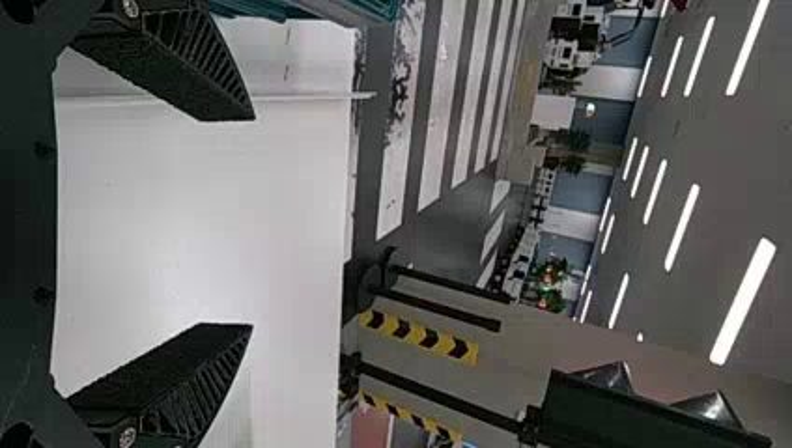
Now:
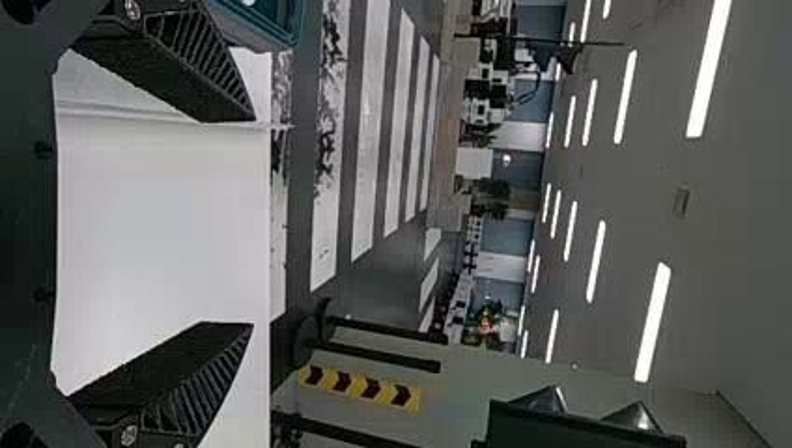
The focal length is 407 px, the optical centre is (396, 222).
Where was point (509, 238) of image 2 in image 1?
[582, 193]
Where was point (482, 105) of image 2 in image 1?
[569, 47]
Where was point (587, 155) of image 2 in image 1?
[688, 108]
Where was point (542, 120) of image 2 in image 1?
[637, 64]
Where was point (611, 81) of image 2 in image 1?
[733, 19]
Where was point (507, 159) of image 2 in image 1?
[590, 109]
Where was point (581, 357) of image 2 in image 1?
[649, 326]
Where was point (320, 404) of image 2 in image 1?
[380, 347]
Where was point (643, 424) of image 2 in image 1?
[720, 415]
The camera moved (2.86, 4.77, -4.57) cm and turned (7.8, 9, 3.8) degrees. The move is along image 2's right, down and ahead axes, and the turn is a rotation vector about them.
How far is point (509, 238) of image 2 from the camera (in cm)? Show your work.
In image 1: (582, 193)
Lens distortion: small
Corrected for the turn = (582, 193) rotated by (-7.8, -9, -3.8) degrees = (509, 239)
Parallax in y = 239 - 238 = 1 px, too small to triangulate
Depth by eye ≈ 1331.2 cm
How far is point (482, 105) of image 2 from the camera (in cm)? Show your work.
In image 1: (569, 47)
Lens distortion: small
Corrected for the turn = (569, 47) rotated by (-7.8, -9, -3.8) degrees = (483, 108)
Parallax in y = 108 - 105 = 3 px, too small to triangulate
Depth by eye ≈ 869.3 cm
